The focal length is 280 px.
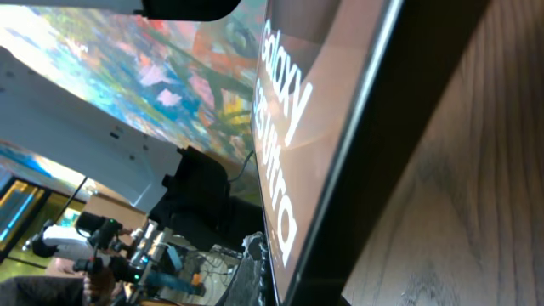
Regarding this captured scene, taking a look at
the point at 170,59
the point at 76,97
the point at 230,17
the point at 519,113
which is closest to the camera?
the point at 519,113

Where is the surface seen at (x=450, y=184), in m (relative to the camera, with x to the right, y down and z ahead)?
(0.130, 0.024, 0.196)

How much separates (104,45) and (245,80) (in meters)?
0.57

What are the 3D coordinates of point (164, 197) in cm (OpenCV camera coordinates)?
(-10.6, 4.6, 27.7)

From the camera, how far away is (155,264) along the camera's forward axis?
1302 mm

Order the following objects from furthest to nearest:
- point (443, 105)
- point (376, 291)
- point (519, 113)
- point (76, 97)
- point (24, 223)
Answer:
point (24, 223), point (76, 97), point (443, 105), point (376, 291), point (519, 113)

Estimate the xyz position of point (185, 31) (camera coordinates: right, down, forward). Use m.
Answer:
(-0.269, -0.385, 0.881)

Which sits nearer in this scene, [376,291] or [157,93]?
[376,291]

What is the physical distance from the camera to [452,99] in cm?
22.7

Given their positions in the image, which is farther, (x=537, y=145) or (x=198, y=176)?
(x=198, y=176)

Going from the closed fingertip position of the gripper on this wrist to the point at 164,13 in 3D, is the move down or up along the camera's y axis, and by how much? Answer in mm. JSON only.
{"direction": "up", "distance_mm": 117}

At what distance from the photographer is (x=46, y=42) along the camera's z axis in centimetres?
114.1

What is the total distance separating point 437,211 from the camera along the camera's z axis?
0.643 feet

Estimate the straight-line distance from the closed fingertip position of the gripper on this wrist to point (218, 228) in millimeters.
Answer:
226

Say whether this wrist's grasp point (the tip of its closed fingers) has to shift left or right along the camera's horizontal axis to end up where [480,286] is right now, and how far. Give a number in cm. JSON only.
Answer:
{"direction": "right", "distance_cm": 11.9}

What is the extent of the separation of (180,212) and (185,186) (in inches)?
1.09

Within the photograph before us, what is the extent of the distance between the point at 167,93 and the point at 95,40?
327 millimetres

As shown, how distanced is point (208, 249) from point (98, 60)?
1175 millimetres

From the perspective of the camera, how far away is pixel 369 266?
0.23 m

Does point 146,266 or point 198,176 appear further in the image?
point 146,266

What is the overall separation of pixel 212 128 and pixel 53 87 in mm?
1149

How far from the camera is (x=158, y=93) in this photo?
1.25m

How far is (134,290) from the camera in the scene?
4.085 ft

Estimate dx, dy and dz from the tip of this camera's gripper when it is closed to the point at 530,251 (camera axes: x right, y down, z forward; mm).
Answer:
(135, 17, 47)

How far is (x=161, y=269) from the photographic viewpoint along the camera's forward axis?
4.328 ft

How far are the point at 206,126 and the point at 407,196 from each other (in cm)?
125.5

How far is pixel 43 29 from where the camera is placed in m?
1.07
